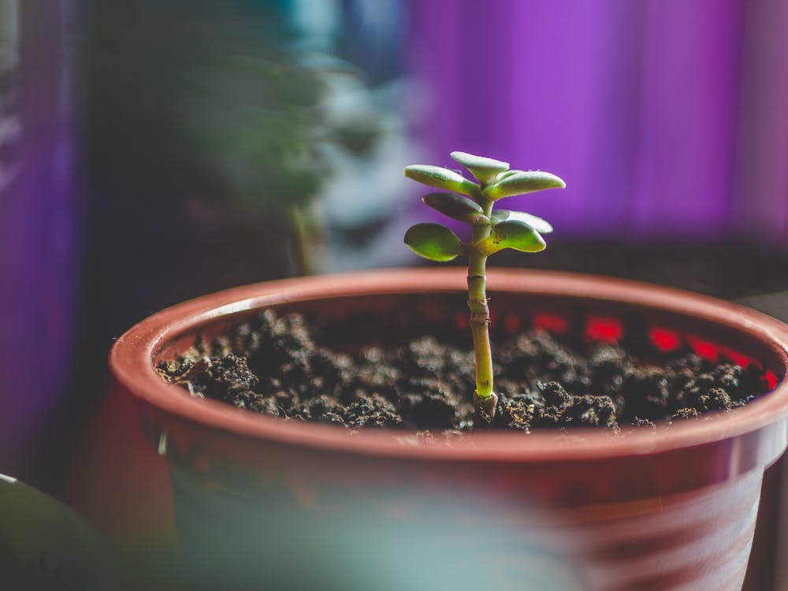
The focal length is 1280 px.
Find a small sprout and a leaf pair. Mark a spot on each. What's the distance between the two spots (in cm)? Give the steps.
Small sprout: pixel (482, 239), depth ≈ 22.0 cm
Leaf pair: pixel (484, 175), depth ≈ 21.7 cm
Difference across the image ≈ 1.1 cm
Depth difference = 22.0 - 21.7 = 0.3 cm
Total distance = √(difference across the image² + depth difference²) = √(1.1² + 0.3²) = 1.1 cm
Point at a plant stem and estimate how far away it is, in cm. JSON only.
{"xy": [481, 318], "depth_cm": 22.9}
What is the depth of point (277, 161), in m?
0.34
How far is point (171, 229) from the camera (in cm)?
34.2
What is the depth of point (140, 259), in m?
0.34
